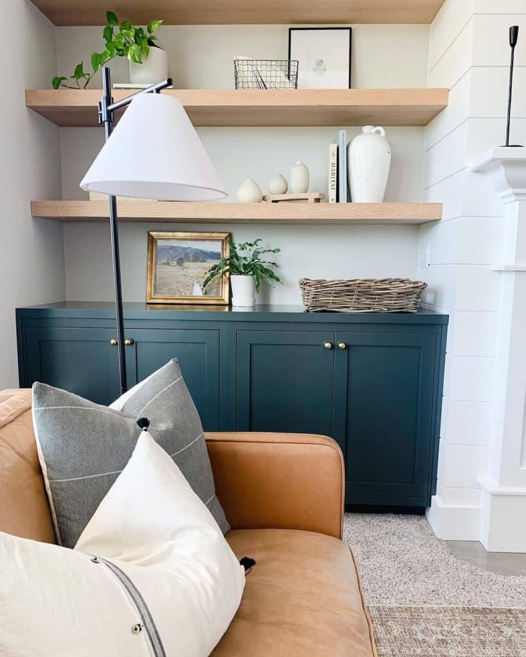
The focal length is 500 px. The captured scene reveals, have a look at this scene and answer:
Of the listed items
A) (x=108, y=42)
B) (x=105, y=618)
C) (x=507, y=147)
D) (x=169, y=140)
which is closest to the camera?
(x=105, y=618)

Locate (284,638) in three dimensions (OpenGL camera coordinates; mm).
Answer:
(37, -541, -863)

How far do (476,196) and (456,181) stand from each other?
0.36 feet

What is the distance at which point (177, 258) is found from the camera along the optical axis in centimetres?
252

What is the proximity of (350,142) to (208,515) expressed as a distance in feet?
6.39

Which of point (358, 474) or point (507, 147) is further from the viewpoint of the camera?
point (358, 474)

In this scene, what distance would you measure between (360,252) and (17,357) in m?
1.71

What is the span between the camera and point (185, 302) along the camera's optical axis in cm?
246

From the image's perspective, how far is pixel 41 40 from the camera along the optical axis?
2.29 meters

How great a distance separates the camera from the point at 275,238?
100 inches

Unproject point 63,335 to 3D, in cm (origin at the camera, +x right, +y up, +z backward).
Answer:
(-88, -3, -219)

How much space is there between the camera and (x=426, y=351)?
6.93 feet

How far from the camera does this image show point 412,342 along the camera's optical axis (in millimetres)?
2107

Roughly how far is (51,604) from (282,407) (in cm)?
163

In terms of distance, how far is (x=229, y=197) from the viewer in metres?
2.52

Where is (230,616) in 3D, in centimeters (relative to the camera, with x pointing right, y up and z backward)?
(-5, -49, -85)

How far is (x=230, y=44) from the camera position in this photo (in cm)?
240

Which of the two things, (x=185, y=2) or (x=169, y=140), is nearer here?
(x=169, y=140)

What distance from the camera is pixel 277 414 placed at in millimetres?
2193

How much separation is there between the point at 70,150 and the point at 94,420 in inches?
79.3

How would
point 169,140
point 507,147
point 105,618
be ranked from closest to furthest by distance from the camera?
point 105,618 < point 169,140 < point 507,147

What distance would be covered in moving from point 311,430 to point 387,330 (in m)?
0.55

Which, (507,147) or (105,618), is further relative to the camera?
(507,147)
